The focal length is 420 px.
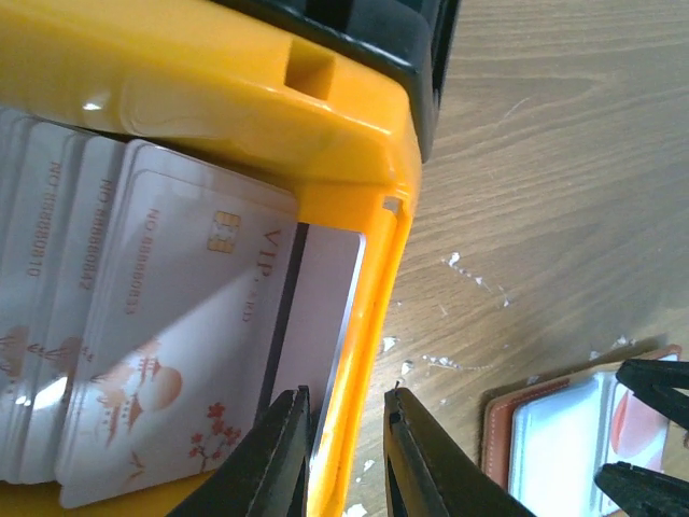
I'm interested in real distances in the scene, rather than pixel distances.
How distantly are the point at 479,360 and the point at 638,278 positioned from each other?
0.406 feet

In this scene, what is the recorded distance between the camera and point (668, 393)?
195mm

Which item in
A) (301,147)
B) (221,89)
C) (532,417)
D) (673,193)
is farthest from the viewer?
(673,193)

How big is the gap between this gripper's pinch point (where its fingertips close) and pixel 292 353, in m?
0.03

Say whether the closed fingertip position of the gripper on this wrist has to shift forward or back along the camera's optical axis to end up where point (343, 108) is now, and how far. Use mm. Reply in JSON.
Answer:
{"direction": "back", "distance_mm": 31}

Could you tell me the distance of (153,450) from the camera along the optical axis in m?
0.12

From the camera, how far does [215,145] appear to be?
3.84 inches

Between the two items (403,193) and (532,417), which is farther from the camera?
(532,417)

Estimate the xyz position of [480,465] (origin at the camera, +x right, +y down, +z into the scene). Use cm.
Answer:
(6.8, 10.0, 20.6)

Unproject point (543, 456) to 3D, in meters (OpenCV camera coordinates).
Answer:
(0.101, 0.098, 0.212)

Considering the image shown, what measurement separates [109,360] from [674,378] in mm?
222

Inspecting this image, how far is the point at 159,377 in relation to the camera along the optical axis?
11.5cm

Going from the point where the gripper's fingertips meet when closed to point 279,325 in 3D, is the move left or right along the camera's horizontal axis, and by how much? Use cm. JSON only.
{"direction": "left", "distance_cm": 2.1}

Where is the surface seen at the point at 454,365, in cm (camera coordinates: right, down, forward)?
(5.0, 4.6, 18.9)

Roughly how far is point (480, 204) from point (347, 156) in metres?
0.11

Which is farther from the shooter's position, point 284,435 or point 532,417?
point 532,417

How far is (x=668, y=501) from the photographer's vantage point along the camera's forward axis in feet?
0.48

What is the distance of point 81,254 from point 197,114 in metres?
0.05

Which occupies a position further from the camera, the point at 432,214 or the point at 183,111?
the point at 432,214

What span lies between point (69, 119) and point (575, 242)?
21.6 centimetres

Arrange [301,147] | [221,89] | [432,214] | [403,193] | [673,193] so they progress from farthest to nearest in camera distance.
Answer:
1. [673,193]
2. [432,214]
3. [403,193]
4. [301,147]
5. [221,89]

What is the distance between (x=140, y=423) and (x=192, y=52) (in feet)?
0.33

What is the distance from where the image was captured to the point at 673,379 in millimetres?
185

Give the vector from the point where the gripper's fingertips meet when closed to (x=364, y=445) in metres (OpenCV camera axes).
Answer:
(0.008, 0.041, 0.079)

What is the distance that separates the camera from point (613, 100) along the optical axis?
0.686 feet

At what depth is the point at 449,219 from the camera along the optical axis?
175 millimetres

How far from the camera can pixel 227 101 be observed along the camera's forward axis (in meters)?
0.06
